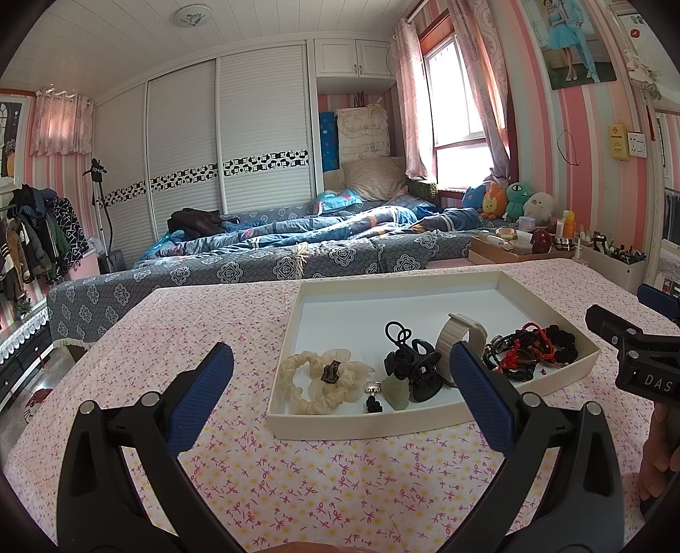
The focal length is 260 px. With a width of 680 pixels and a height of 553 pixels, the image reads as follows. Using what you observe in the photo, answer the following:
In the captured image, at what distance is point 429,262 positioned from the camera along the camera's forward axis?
0.806 metres

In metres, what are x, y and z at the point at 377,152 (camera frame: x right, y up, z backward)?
(0.414, 1.286, -2.614)

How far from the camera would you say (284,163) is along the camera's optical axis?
2509mm

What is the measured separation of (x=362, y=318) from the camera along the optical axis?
0.343m

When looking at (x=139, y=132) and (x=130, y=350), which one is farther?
(x=139, y=132)

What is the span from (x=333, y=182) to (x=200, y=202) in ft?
4.866

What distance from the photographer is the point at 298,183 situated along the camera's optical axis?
2.596 m

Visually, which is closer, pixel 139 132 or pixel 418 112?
pixel 418 112

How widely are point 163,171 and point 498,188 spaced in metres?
3.153

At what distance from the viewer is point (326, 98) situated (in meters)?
2.682

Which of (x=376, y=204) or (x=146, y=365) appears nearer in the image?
(x=146, y=365)

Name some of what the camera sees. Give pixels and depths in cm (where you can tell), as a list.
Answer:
- white tray [357, 428]: 16.4 cm
- cream scrunchie [317, 383]: 21.9 cm
- white band [457, 336]

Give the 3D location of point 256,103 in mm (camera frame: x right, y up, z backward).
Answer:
(-856, 1752, -2244)

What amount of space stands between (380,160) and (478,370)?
2.769 m

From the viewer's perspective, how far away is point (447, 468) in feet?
0.441

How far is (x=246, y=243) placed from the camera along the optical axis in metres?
1.435

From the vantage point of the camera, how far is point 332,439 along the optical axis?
0.170 m

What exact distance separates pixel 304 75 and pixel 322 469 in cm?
302.6
